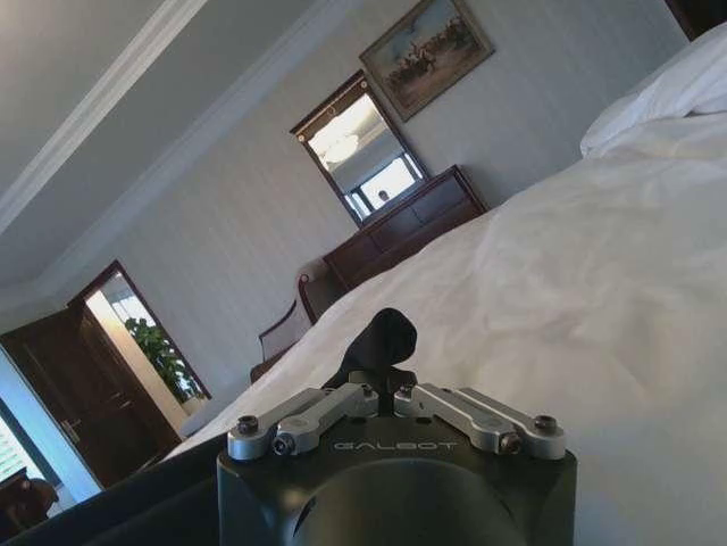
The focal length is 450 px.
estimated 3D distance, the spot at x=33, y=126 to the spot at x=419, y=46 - 8.7 ft
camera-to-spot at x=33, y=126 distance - 9.1 ft
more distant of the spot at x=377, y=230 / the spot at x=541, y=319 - The spot at x=377, y=230
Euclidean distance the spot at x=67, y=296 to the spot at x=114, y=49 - 10.1 ft
